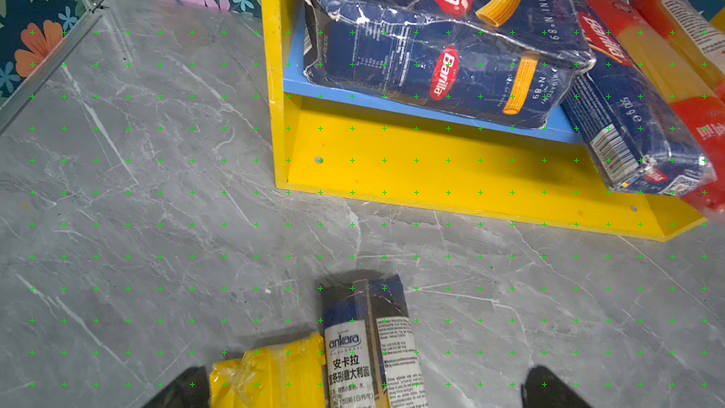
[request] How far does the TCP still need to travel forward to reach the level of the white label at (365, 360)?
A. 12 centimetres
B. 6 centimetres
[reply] A
